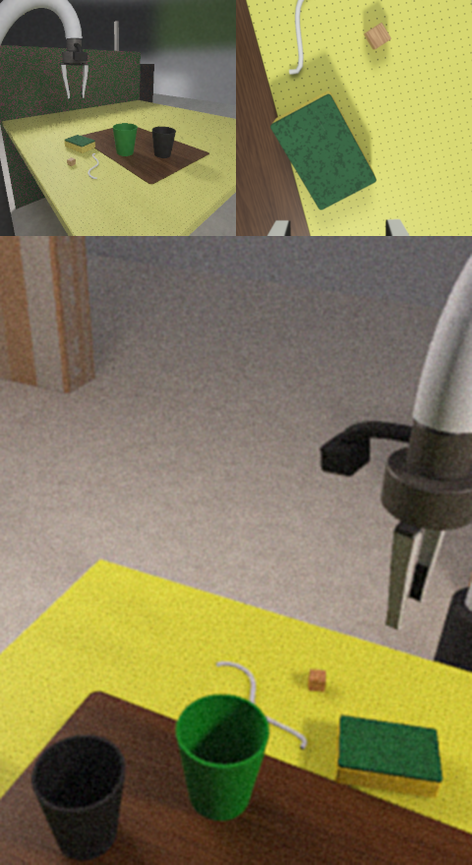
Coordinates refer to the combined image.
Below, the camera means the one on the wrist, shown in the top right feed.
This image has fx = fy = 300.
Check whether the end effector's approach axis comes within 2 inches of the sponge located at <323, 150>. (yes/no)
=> yes
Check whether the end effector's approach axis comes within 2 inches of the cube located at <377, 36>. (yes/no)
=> no
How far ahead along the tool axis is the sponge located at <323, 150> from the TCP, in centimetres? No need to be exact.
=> The sponge located at <323, 150> is 16 centimetres ahead.
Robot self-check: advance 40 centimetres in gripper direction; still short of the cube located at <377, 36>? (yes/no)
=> no
